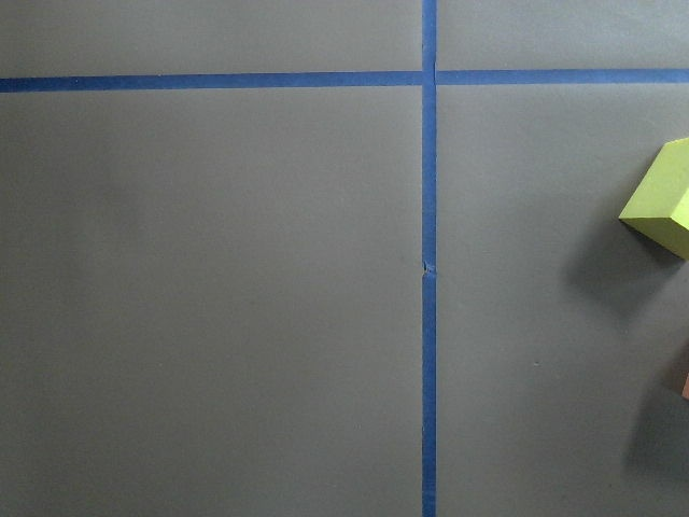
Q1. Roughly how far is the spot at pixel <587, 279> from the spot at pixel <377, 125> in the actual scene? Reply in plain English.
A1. Around 186 millimeters, point to point.

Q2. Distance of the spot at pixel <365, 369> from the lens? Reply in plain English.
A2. Roughly 365 millimeters.

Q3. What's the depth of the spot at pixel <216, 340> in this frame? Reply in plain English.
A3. Estimated at 364 millimeters.

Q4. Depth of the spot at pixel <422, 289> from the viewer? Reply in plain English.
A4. I'd estimate 360 millimeters.

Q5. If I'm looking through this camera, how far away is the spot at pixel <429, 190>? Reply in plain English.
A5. The camera is 356 millimeters from the spot at pixel <429, 190>.

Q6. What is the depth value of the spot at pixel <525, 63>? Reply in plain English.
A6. Around 349 millimeters.

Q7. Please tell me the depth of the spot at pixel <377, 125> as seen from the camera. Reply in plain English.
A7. 353 millimeters or so.

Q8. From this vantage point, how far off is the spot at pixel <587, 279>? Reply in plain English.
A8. 359 millimeters from the camera.

